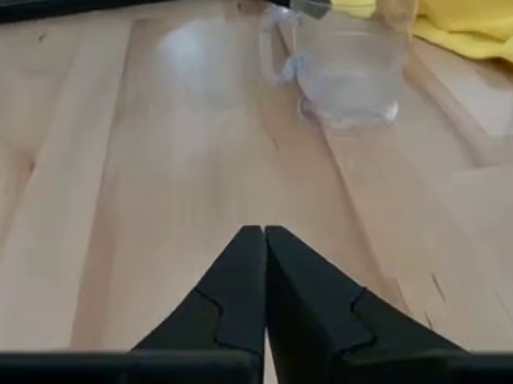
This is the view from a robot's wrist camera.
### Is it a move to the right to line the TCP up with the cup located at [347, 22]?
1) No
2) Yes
2

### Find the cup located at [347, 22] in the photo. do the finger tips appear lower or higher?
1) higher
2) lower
2

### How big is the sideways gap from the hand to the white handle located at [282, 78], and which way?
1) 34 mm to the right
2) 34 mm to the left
1

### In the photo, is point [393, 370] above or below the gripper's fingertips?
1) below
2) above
1

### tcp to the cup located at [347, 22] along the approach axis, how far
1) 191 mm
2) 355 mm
1

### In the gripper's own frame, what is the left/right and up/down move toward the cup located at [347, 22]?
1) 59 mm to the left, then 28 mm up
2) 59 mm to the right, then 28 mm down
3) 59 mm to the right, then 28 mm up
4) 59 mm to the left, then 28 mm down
3

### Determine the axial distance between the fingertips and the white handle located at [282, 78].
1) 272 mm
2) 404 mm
1

